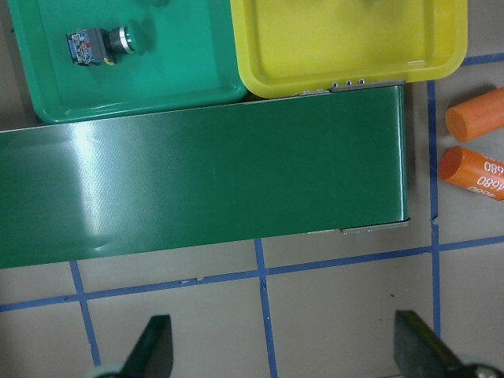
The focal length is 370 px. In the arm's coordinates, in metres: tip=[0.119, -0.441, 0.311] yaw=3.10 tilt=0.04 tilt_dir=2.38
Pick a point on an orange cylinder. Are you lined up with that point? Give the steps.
Orange cylinder: pixel (468, 169)
Spot straight below the gripper: (258, 211)
Gap right in the image ≈ 0.256 m
Gap up in the image ≈ 0.036 m
Image right, in the arm's axes = (cos(yaw), sin(yaw)) = (cos(3.10), sin(3.10)) = (-0.999, 0.042)
Image up, in the arm's axes = (-sin(yaw), cos(yaw)) = (-0.042, -0.999)
Move = gap right × image right + gap up × image up = 0.256 × (-0.999, 0.042) + 0.036 × (-0.042, -0.999) = (-0.257, -0.025) m
Target = tip + move = (0.119, -0.441) + (-0.257, -0.025) = (-0.138, -0.466) m
Length of the move = √((-0.257)² + (-0.025)²) = 0.258 m
Lined up (within 0.02 m)? 0.258 ≥ 0.02, so no
